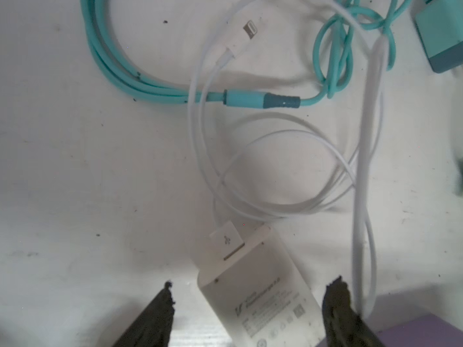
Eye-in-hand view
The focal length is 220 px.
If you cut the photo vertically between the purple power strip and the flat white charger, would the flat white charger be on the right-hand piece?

no

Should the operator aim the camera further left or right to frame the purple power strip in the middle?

right

